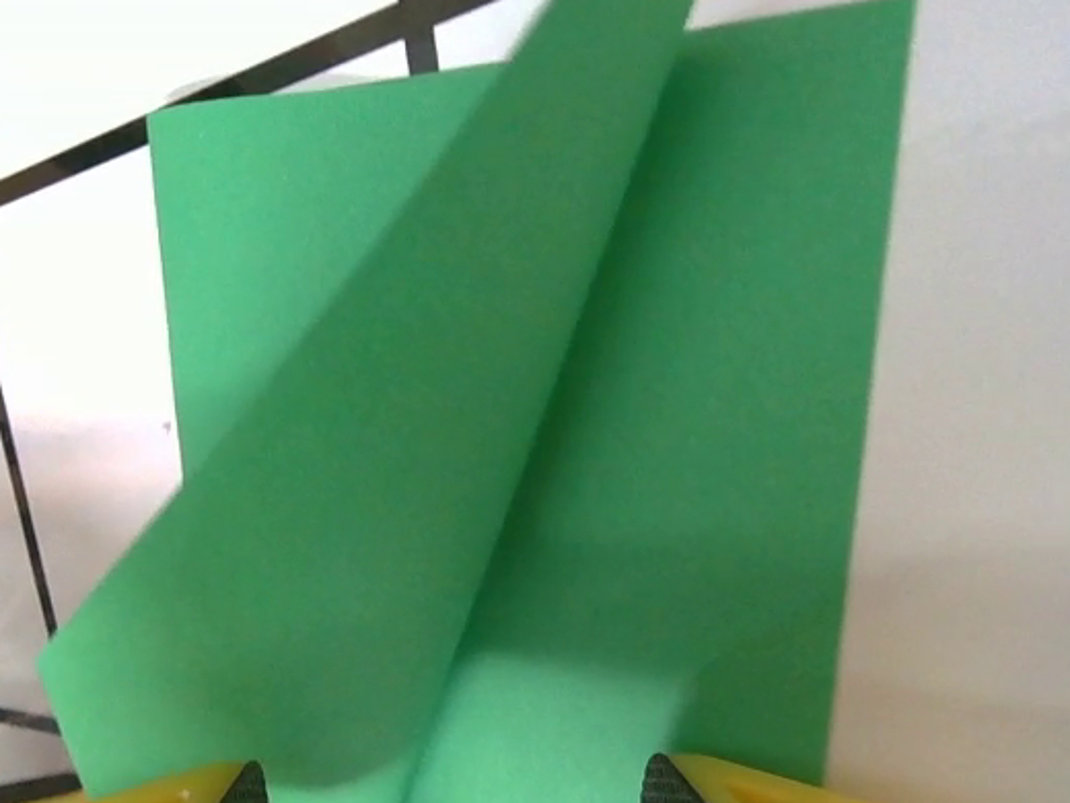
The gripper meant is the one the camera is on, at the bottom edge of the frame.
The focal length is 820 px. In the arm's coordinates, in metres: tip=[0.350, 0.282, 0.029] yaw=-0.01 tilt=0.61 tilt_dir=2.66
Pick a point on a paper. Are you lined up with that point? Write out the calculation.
Paper: pixel (603, 472)
Where the gripper would land if lowered vertically: (519, 742)
Error right in the image ≈ 0.011 m
Error up in the image ≈ 0.036 m
Image right, in the arm's axes = (cos(yaw), sin(yaw)) = (cos(-0.01), sin(-0.01)) = (1.000, -0.010)
Image up, in the arm's axes = (-sin(yaw), cos(yaw)) = (0.010, 1.000)
Move = error right × image right + error up × image up = 0.011 × (1.000, -0.010) + 0.036 × (0.010, 1.000) = (0.011, 0.036) m
Goal = tip + move = (0.350, 0.282) + (0.011, 0.036) = (0.361, 0.318) m
Length of the move = √(0.011² + 0.036²) = 0.038 m
Lined up (within 0.02 m)? 0.038 ≥ 0.02, so no
